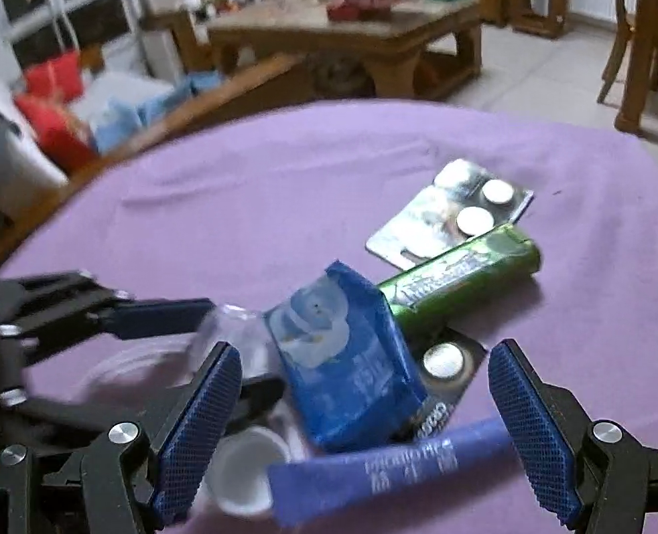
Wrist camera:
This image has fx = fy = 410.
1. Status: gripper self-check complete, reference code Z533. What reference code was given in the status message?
The reference code was Z533.
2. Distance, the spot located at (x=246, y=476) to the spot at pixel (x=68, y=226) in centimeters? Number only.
29.4
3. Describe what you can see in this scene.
A cluster of small items, including blister packs, a shiny green roll, a blue packet and a long purple-blue packet, lies on a cloth-covered table. Black gripper parts with textured blue pads reach in from the lower edges. Behind the table is a room with wooden furniture, red and blue fabrics and a pale tiled floor.
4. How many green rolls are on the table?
There is one green roll on the table.
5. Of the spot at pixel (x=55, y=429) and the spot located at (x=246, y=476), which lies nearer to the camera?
spot at pixel (x=55, y=429)
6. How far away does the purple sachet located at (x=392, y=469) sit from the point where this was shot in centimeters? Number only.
14.4
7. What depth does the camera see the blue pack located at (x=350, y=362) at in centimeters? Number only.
16.8
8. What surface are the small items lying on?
A table covered with a purple cloth.
